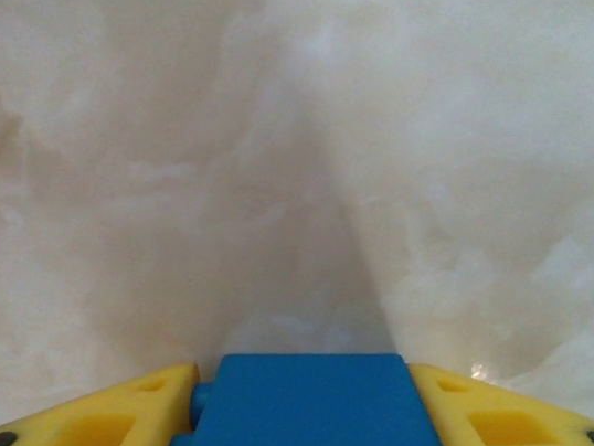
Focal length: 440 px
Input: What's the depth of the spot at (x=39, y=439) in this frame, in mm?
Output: 62 millimetres
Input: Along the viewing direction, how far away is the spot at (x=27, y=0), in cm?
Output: 8 centimetres
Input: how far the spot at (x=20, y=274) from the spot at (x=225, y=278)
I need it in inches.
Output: 2 inches
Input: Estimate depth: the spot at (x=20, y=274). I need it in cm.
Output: 9 centimetres
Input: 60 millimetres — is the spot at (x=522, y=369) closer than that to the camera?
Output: no
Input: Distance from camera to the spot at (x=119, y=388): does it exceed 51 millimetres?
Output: yes
